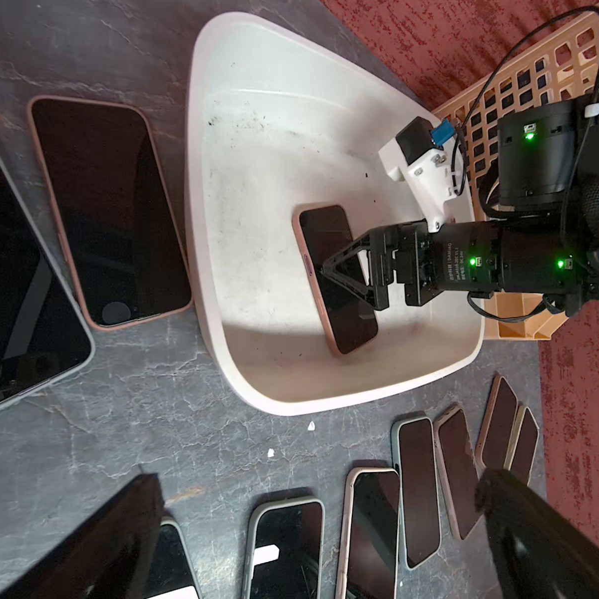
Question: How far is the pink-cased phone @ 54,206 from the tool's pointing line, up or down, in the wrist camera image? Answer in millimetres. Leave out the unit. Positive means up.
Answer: 39

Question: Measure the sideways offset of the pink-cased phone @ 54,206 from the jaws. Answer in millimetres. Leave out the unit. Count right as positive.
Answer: -174

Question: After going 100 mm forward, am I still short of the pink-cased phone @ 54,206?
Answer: Yes.

